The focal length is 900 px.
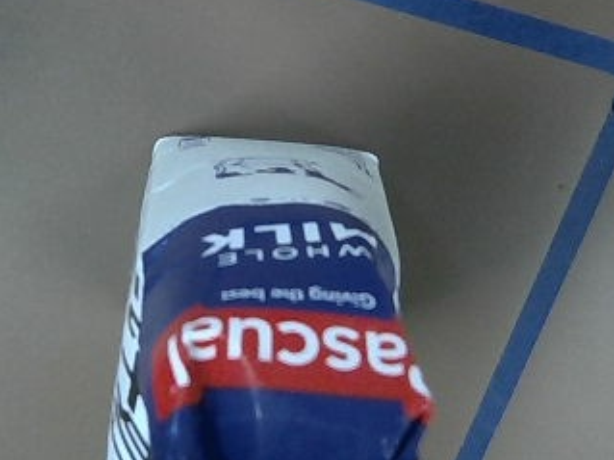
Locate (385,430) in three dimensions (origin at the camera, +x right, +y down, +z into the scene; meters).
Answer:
(0.014, 0.035, 0.159)

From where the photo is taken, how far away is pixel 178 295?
177mm

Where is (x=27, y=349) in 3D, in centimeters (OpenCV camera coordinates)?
(-10.2, 4.4, 32.0)

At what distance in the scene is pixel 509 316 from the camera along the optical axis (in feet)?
1.088

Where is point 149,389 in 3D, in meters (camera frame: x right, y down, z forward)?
(-0.029, 0.030, 0.163)

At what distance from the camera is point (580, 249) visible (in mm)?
325

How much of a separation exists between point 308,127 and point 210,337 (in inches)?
5.82

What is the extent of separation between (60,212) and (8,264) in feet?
0.091

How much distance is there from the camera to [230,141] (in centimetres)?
27.1

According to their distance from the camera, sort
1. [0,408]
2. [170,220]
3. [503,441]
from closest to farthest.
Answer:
[170,220], [0,408], [503,441]

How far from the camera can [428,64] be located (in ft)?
0.978

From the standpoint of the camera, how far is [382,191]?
27.8 centimetres

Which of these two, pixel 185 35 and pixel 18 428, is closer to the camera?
pixel 185 35

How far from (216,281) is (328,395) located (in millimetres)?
34

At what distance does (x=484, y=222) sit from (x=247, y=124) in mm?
90

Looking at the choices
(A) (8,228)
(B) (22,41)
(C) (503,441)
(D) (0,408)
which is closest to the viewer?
(B) (22,41)

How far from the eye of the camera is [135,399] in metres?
0.198

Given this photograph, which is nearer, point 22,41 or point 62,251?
point 22,41

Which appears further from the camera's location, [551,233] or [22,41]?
[551,233]

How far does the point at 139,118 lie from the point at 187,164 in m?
0.057

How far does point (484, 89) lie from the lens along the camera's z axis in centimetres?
30.3

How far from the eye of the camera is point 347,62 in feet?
0.969

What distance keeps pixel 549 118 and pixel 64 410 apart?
0.664 ft
